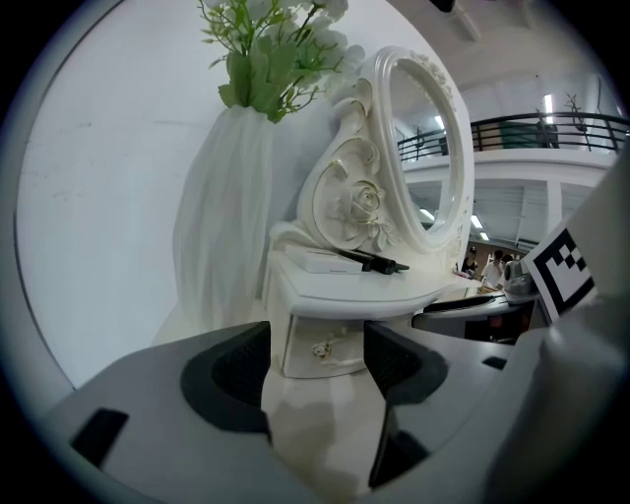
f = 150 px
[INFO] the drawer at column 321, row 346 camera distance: 10.0 centimeters
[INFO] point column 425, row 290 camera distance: 14.1 centimeters
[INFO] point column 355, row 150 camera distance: 19.9 centimeters
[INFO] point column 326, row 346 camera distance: 10.1 centimeters
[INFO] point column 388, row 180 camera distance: 23.0 centimeters
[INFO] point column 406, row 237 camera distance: 28.8 centimeters
